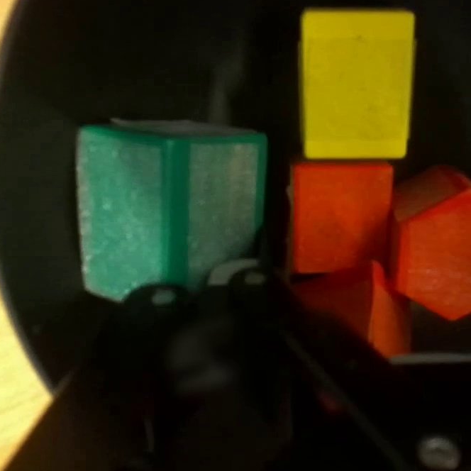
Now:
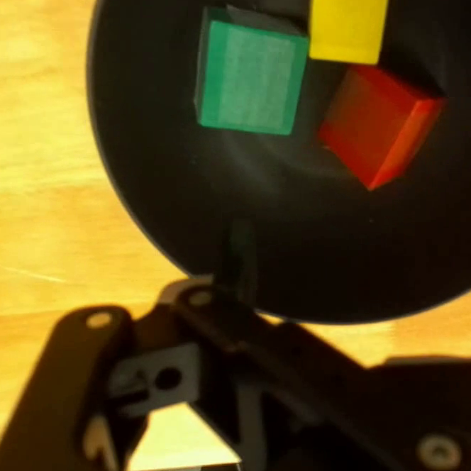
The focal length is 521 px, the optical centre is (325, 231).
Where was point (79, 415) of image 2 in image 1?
on the gripper
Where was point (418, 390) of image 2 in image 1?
on the gripper
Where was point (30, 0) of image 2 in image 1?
out of view
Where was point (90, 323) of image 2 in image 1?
on the gripper
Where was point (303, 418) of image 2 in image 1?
on the gripper
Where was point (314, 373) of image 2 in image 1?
on the gripper
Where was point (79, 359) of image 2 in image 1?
on the gripper
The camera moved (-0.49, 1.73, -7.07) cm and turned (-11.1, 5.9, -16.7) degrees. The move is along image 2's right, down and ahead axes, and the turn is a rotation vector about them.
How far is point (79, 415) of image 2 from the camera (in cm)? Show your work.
Same point in image 1: it moves with the camera, so can't triangulate
Depth: about 7.9 cm
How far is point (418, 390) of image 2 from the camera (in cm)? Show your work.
Same point in image 1: it moves with the camera, so can't triangulate
Depth: about 8.5 cm
